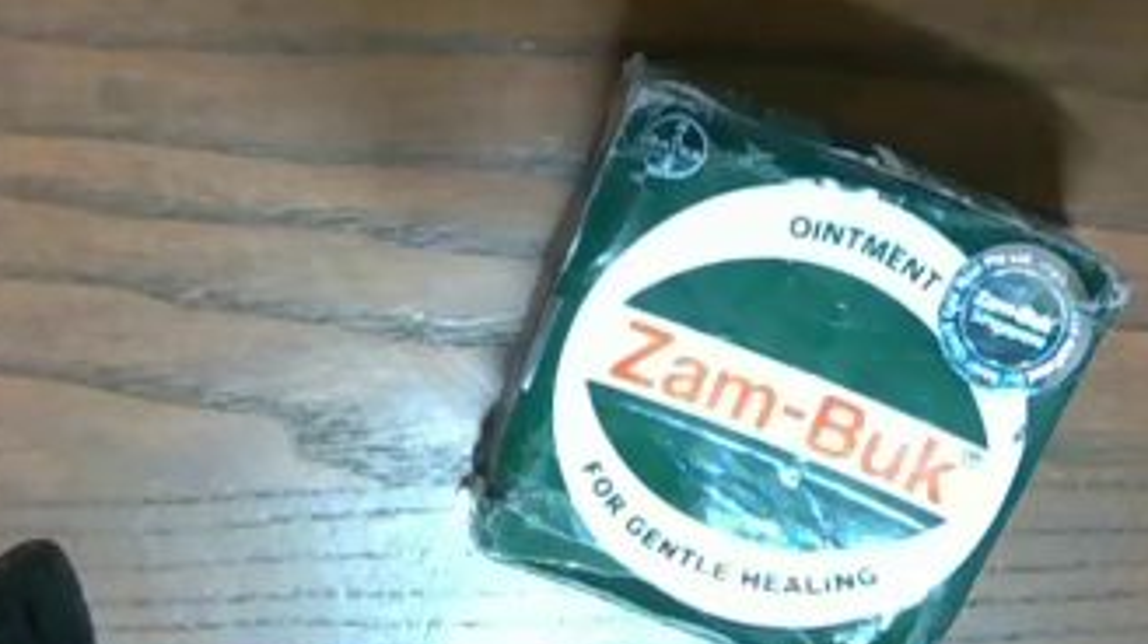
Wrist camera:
(1) Quick check: width of the small green Zam-Buk ointment box at pixel (796, 421), in m? Round it.
Solution: 0.06m
(2) what is distance of the small green Zam-Buk ointment box at pixel (796, 421) to the camera
Answer in m. Round it.
Solution: 0.14m
